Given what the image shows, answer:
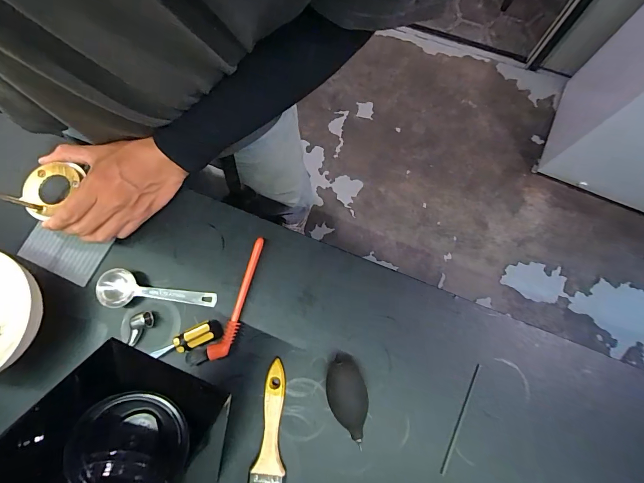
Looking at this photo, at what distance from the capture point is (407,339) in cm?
39.0

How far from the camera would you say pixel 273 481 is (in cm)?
33.3

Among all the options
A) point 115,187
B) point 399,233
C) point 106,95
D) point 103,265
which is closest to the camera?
point 106,95

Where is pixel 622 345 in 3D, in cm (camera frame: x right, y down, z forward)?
(143.7, 49.5, 159.8)

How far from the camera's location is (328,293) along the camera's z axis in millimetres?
395

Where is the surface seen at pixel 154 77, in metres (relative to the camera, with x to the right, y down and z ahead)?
(-0.146, -0.143, 0.290)

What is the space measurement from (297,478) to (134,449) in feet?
0.574

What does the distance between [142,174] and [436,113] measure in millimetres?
1409

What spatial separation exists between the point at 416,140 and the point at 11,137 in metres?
1.369

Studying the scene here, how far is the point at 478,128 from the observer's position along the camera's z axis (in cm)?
143.6

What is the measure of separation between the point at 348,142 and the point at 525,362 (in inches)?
49.83

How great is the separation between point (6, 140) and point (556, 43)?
173.9cm

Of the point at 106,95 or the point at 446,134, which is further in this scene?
the point at 446,134

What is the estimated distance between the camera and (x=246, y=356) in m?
0.382

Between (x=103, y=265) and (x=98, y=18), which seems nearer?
(x=98, y=18)

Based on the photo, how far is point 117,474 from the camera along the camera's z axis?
25.1 centimetres

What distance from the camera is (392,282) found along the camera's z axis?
1.322ft

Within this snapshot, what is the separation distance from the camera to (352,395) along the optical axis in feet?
1.101

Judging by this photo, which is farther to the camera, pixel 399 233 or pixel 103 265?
pixel 399 233

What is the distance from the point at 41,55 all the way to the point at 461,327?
0.446 m

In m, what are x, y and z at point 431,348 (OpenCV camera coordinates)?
(0.126, 0.123, 0.385)

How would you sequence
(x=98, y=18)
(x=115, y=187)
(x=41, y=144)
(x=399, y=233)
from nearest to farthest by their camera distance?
(x=98, y=18) → (x=115, y=187) → (x=41, y=144) → (x=399, y=233)

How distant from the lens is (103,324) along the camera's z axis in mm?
392
